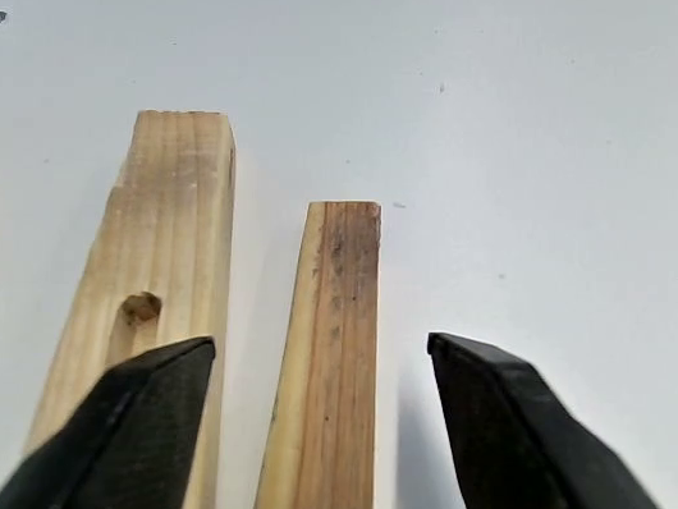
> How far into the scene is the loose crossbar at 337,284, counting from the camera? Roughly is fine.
approx. 12 centimeters
